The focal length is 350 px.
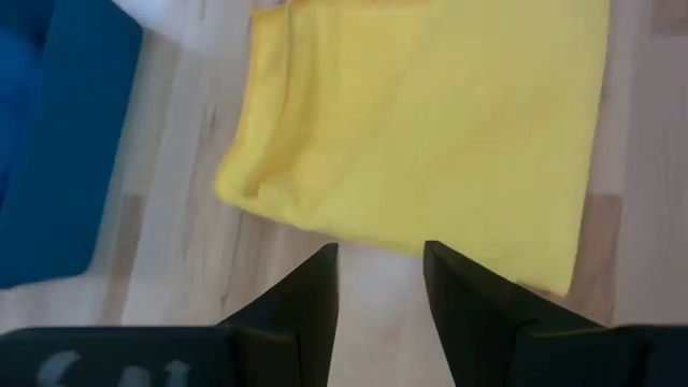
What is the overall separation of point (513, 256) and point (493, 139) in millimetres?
59

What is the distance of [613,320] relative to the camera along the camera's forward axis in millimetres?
148

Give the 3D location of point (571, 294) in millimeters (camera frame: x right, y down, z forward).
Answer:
(101, 44, 155)

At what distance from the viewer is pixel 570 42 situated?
6.69 inches

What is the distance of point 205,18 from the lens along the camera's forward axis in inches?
11.41

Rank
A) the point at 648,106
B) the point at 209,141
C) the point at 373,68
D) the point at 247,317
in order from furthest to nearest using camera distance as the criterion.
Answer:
the point at 209,141
the point at 373,68
the point at 648,106
the point at 247,317

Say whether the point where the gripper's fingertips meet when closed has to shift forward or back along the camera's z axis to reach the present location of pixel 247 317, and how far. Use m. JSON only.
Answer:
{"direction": "back", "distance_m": 0.049}

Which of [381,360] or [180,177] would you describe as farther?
[180,177]

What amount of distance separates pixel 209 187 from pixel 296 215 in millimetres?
90

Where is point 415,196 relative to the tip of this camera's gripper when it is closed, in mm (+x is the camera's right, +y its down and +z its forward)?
(26, -20, 76)

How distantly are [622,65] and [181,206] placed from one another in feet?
0.930

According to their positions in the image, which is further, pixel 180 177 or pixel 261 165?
pixel 180 177

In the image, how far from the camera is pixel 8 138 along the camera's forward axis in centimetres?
32.0

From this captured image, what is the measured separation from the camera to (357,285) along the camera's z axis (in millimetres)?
197

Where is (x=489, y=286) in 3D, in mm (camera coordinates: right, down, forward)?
(30, 19, 73)

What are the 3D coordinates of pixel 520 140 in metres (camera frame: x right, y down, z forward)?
(0.086, -0.028, 0.172)

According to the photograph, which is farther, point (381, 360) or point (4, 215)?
point (4, 215)

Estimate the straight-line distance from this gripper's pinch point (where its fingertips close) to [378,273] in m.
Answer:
0.087

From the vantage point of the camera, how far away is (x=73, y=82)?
0.850 ft

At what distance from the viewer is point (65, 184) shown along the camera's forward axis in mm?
262

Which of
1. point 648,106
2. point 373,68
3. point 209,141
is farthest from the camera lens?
point 209,141

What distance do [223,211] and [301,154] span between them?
7.6cm

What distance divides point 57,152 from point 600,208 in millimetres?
346

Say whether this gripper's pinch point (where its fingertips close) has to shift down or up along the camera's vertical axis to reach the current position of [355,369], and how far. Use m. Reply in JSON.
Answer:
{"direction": "down", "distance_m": 0.075}

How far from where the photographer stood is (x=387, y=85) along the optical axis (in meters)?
0.204

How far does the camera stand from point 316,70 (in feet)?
0.722

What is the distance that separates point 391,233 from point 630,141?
11.8 centimetres
